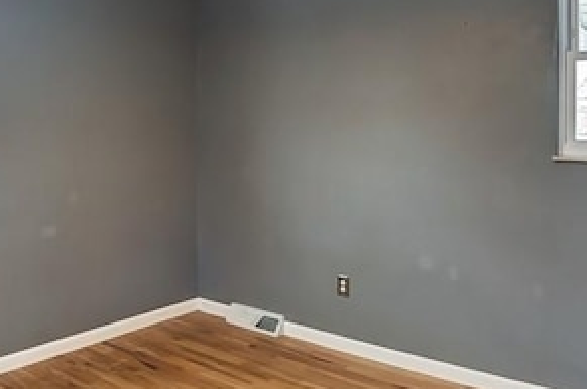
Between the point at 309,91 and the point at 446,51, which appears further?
the point at 309,91

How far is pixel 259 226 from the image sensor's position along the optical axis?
418 cm

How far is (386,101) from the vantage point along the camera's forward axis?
11.2 ft

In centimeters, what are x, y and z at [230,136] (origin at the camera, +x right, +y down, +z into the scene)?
(-43, -44, 429)

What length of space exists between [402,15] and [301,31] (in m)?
0.77

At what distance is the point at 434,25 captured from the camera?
3156 mm

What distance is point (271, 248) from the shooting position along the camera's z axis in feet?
13.5

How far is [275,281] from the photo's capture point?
4.12 meters

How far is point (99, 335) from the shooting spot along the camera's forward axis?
4053 millimetres

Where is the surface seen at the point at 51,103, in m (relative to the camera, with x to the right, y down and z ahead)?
(-1.43, -0.57, 3.71)

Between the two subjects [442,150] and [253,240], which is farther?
[253,240]

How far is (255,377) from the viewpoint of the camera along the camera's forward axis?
3.41 meters

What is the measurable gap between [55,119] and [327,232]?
180 centimetres

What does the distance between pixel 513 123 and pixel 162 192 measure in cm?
253

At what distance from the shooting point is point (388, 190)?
347 cm

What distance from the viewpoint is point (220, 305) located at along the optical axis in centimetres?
446

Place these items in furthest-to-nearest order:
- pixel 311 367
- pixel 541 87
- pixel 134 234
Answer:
pixel 134 234 → pixel 311 367 → pixel 541 87

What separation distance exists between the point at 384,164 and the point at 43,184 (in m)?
2.03

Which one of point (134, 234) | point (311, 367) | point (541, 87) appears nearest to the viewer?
point (541, 87)

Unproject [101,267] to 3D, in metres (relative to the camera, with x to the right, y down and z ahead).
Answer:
(-1.20, 0.44, 4.05)

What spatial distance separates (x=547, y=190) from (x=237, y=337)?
222cm

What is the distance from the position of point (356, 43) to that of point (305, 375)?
1952 millimetres

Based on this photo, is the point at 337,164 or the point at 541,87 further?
the point at 337,164
